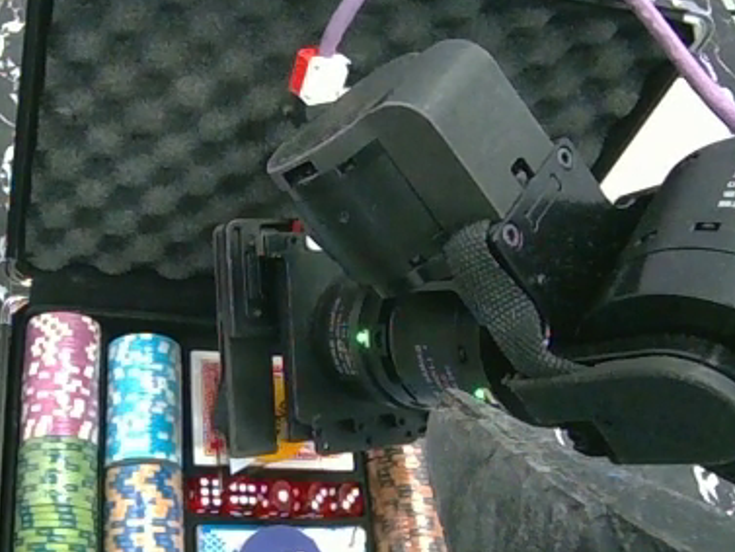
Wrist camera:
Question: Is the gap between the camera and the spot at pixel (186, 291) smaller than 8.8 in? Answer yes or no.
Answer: No.

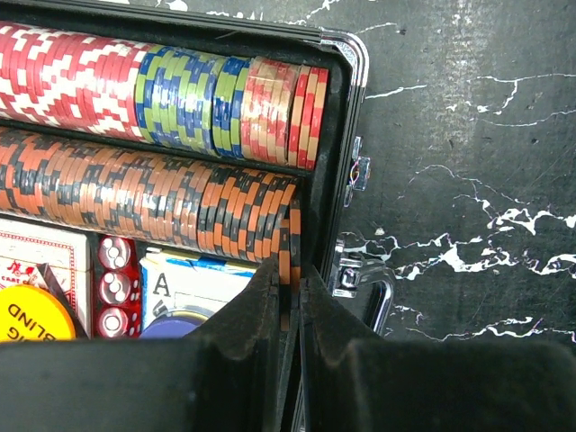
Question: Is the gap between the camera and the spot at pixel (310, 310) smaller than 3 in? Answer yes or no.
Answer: No.

